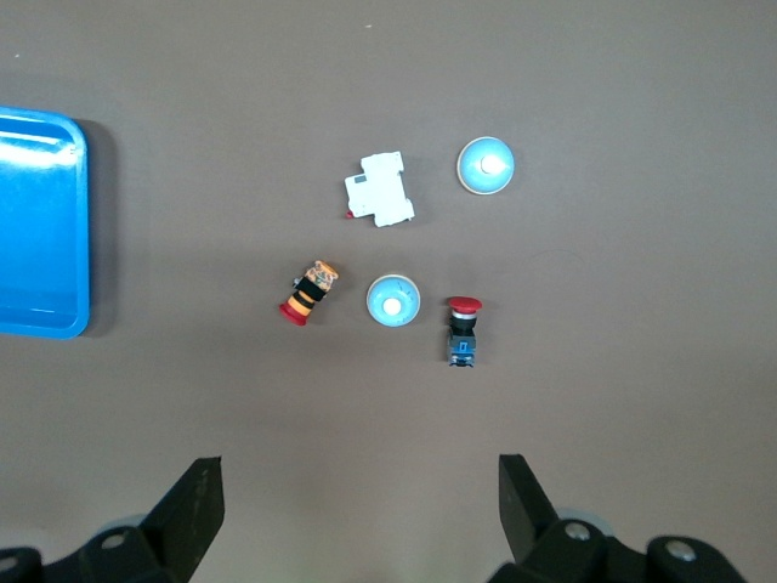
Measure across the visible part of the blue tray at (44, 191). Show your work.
Real span ≈ 26.1 cm
Opposite edges: (44, 112), (44, 337)
Apparent span = 337 - 112 = 225 px
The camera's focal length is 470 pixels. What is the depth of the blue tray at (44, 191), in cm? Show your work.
Distance = focal length * real span / apparent span = 470 * 26.1 / 225 = 54.5 cm
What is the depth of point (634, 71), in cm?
51.8
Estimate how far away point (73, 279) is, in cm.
58.0
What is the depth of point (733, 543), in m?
0.622
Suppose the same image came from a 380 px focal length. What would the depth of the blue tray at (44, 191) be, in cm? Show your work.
Distance = focal length * real span / apparent span = 380 * 26.1 / 225 = 44.1 cm
